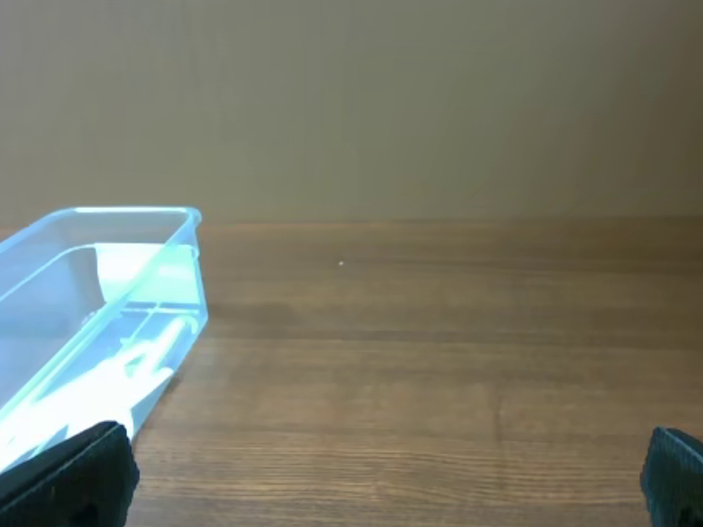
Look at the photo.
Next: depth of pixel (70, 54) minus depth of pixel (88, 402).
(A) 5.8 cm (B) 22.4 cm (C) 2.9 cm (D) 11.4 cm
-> B
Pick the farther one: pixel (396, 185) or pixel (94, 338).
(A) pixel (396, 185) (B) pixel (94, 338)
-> A
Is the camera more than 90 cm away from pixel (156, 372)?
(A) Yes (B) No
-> B
